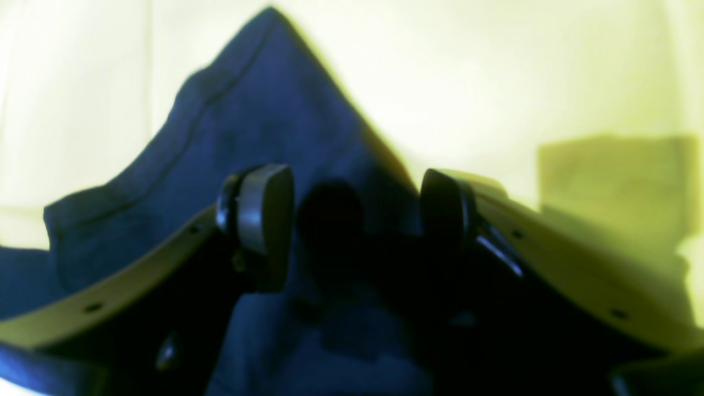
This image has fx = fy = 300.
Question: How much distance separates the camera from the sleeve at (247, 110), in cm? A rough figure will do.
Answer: approximately 15 centimetres

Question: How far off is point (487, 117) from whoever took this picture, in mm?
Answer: approximately 115 millimetres

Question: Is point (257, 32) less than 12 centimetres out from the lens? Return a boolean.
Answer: false

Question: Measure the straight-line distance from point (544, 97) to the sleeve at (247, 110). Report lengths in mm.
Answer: approximately 131 millimetres

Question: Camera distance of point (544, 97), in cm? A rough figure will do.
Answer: approximately 11 centimetres

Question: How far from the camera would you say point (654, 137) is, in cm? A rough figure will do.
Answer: approximately 10 centimetres

